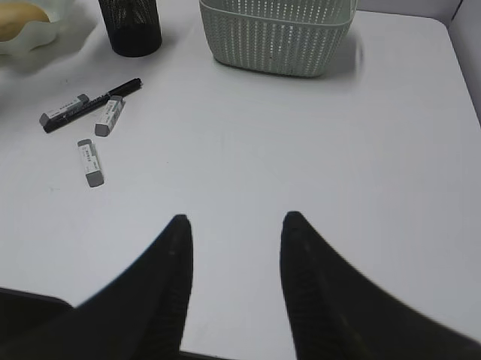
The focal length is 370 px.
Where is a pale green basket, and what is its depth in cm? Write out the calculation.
Position in the image: (278, 37)
Edges: (207, 38), (343, 38)
Size in pixels = 343 - 207 = 136 px
Actual size: about 17.6 cm
Depth = focal length * actual size / size in pixels = 370 * 17.6 / 136 = 47.9 cm
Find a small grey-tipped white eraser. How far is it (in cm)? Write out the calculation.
Position in the image: (83, 99)
Edges: (40, 121), (86, 96)
Size in pixels = sqrt((86 - 40)^2 + (121 - 96)^2) = 52 px
Actual size: about 6.0 cm
Depth = focal length * actual size / size in pixels = 370 * 6.0 / 52 = 42.7 cm
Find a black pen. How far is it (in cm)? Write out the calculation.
Position in the image: (125, 89)
Edges: (43, 129), (141, 81)
Size in pixels = sqrt((141 - 43)^2 + (129 - 81)^2) = 109 px
Actual size: about 13.0 cm
Depth = focal length * actual size / size in pixels = 370 * 13.0 / 109 = 44.1 cm
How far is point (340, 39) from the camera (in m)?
0.46
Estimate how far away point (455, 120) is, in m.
0.46
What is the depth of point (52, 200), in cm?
38.0
